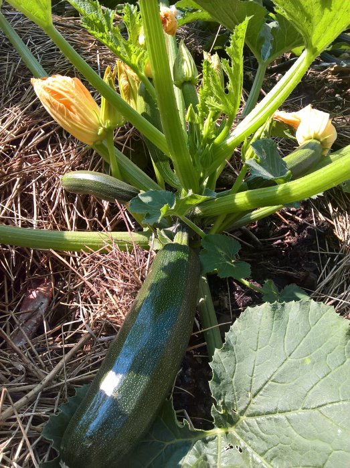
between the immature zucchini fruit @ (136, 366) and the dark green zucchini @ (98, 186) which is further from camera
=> The dark green zucchini is the more distant one.
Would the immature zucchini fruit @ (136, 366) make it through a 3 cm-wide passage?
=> No.
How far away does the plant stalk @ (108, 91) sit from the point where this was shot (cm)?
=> Its depth is about 78.9 cm.
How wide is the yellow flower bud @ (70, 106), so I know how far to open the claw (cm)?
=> Looks like 5.4 cm.
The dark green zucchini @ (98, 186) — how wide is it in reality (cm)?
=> Around 3.0 cm across.
